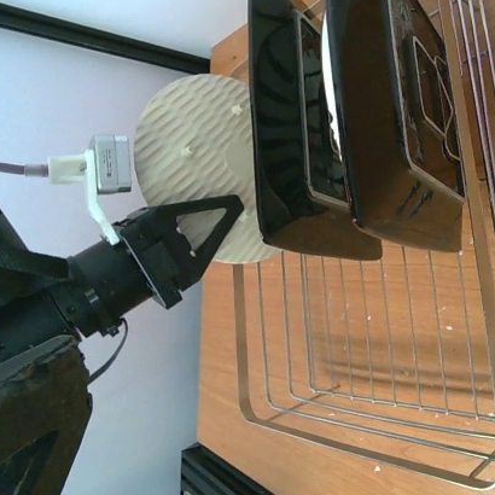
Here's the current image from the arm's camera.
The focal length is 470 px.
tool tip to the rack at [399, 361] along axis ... 0.284 metres
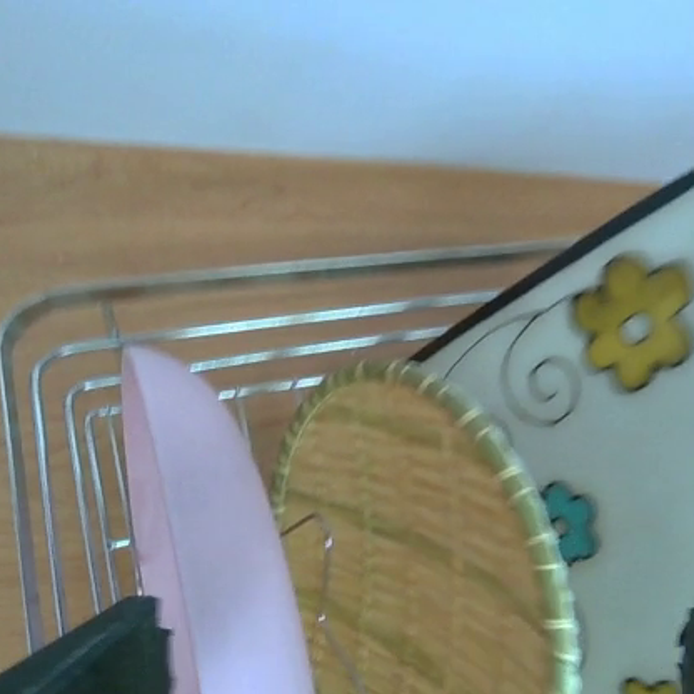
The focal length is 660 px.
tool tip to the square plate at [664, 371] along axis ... 0.144 metres
